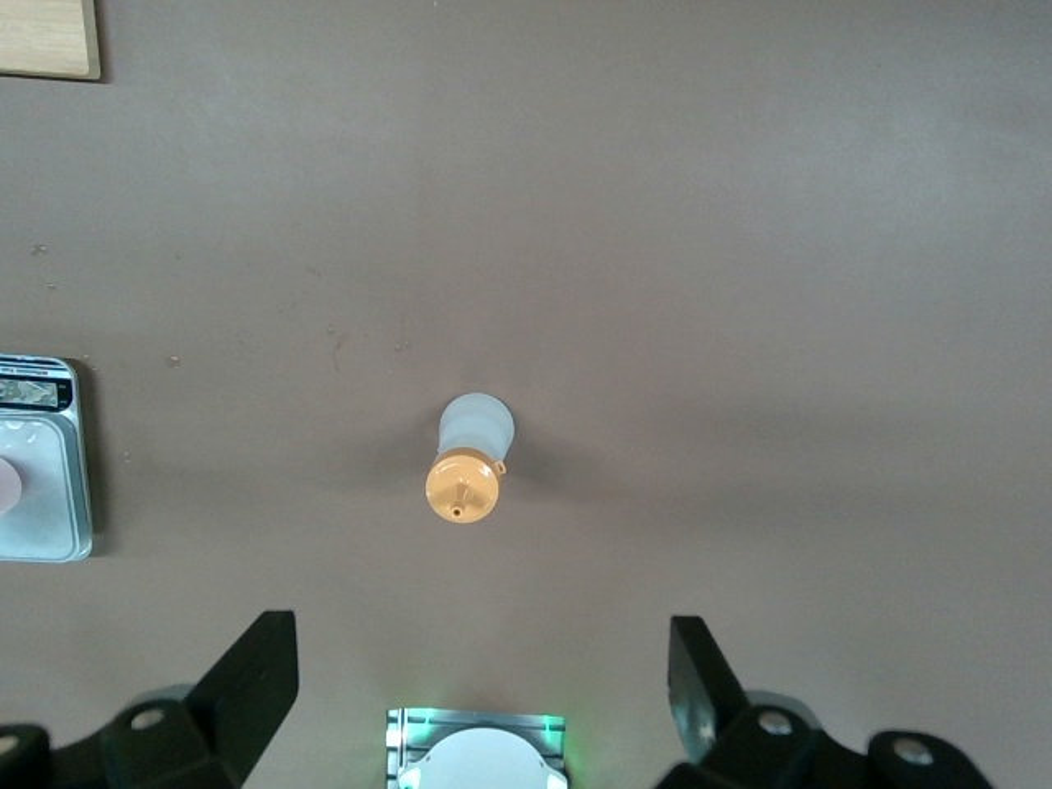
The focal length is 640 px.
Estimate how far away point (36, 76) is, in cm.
53.2
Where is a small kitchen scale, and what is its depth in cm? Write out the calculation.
Pixel: (45, 510)
Edge pixels: (46, 357), (46, 561)
Apparent size = 561 − 357 = 204 px
True size ≈ 19.7 cm
Depth = focal length × true size / apparent size = 640 × 19.7 / 204 = 61.8 cm
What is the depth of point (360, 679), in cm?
68.5
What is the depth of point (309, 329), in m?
0.59
